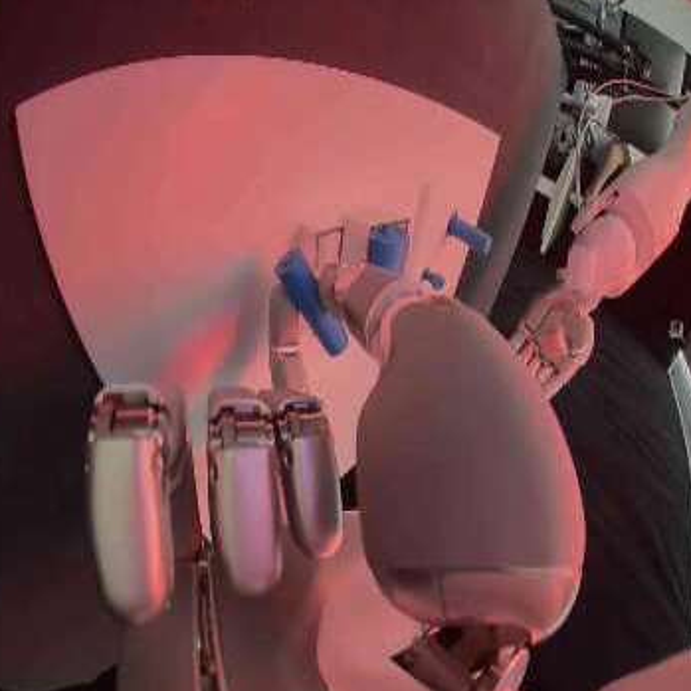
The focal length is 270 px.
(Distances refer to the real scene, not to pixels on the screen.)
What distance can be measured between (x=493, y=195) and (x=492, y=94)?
13.3cm

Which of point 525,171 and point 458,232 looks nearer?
point 458,232

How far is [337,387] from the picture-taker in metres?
0.246

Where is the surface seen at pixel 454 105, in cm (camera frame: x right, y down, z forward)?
(9.2, -16.3, 18.3)

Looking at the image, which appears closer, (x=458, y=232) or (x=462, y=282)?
(x=458, y=232)

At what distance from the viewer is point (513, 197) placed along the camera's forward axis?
402mm

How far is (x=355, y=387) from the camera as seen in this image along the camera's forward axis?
0.273 meters

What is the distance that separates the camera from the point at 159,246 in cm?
9.1

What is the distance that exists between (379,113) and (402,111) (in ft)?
0.078

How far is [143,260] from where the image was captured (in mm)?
88

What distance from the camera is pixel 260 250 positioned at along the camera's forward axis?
0.128m

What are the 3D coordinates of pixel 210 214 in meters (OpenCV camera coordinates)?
(-0.057, -0.045, 0.102)

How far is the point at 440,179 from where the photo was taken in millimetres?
211

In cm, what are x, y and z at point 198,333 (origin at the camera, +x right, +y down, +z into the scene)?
(-7.3, -0.5, 12.1)

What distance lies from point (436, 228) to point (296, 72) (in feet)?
0.600

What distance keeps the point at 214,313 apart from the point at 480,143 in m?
0.286

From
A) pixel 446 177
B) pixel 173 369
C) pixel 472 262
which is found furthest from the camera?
pixel 472 262

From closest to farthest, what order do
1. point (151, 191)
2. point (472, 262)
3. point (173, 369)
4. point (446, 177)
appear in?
point (151, 191)
point (173, 369)
point (446, 177)
point (472, 262)

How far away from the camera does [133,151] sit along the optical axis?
0.068 metres

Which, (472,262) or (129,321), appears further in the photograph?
(472,262)

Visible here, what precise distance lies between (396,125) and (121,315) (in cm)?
17.6

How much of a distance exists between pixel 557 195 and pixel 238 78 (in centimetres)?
162.7

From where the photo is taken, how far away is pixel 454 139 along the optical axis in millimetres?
201
